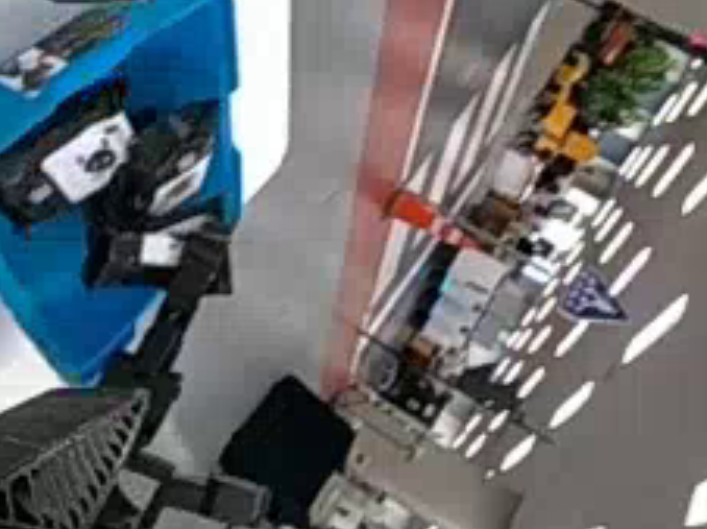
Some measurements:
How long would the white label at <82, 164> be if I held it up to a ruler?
2.5 in
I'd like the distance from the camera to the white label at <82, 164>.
19.0 in
